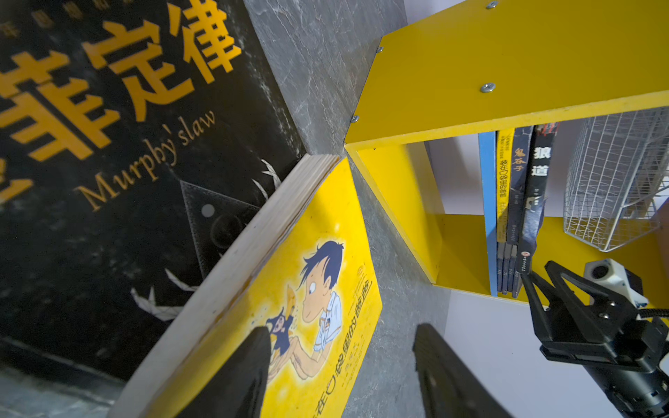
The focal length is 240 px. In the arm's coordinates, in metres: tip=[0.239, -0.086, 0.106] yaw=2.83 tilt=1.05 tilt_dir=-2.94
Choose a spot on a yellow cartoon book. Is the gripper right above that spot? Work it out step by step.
Yellow cartoon book: pixel (318, 289)
Where the gripper would land: (265, 314)
Error right in the picture ≈ 0.044 m
Error up in the picture ≈ -0.002 m
Picture right, in the arm's axes = (cos(yaw), sin(yaw)) = (cos(2.83), sin(2.83)) = (-0.952, 0.307)
Picture up, in the arm's axes = (-sin(yaw), cos(yaw)) = (-0.307, -0.952)
Move = error right * picture right + error up * picture up = 0.044 * (-0.952, 0.307) + (-0.002) * (-0.307, -0.952) = (-0.041, 0.015) m
Target = tip + move = (0.239, -0.086) + (-0.041, 0.015) = (0.198, -0.071) m
Length of the move = sqrt((-0.041)^2 + 0.015^2) = 0.044 m
Lined up (within 0.02 m)? 0.044 >= 0.02, so no
